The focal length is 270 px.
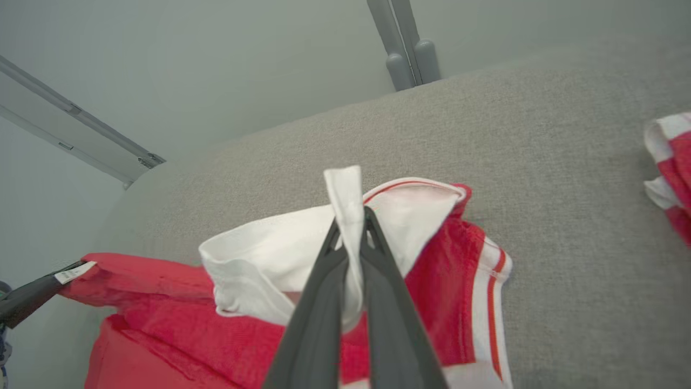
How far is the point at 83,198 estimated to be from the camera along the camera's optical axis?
2.568ft

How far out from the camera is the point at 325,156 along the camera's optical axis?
282 millimetres

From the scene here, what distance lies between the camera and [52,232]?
2.259 ft

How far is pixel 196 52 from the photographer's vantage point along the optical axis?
0.565 m

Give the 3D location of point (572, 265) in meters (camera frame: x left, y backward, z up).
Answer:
(-0.126, -0.142, -0.039)

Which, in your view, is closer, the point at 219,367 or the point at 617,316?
the point at 617,316

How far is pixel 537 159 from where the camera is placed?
0.182 m

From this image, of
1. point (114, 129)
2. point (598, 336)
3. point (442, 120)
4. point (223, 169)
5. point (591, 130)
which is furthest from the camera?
point (114, 129)

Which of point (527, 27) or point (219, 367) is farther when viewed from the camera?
point (527, 27)

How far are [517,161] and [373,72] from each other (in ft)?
1.478

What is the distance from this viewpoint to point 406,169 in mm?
223

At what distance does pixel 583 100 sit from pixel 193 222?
40.5 centimetres

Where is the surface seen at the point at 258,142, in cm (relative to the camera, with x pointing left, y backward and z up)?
(11.8, -36.7, 7.1)

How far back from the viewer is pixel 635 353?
4.51 inches

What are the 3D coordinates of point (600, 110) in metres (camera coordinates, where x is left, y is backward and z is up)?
(-0.182, -0.181, 0.060)

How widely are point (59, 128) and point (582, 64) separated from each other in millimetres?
1195

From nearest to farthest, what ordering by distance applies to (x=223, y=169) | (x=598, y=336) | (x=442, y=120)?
(x=598, y=336) < (x=442, y=120) < (x=223, y=169)

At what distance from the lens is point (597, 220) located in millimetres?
148

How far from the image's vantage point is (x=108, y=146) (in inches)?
33.56

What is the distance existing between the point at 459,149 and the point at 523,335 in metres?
0.134

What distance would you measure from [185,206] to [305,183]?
0.665 ft

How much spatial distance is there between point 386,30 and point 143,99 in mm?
655

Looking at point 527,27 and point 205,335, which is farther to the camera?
point 527,27
